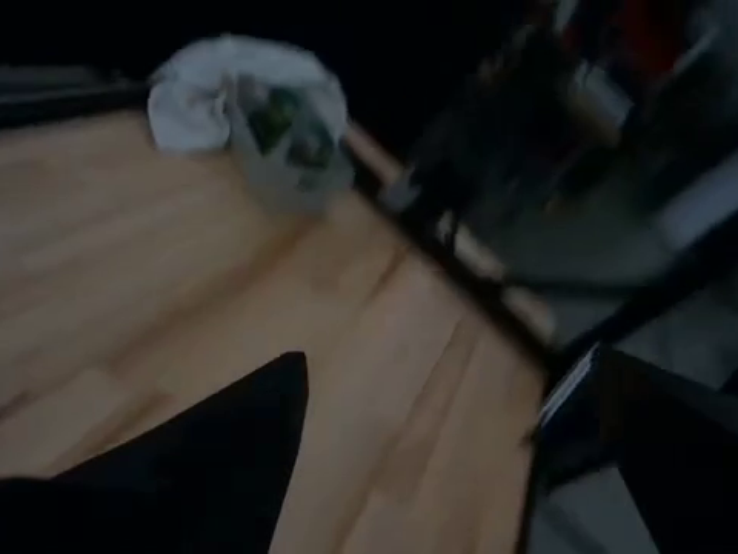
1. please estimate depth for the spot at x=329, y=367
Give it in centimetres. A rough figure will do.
60 cm
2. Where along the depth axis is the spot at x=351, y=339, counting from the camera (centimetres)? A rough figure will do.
65 cm
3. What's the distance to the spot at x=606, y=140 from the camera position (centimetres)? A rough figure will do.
280 cm
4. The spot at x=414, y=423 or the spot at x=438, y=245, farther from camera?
The spot at x=438, y=245
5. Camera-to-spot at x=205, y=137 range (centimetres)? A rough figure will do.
70 cm
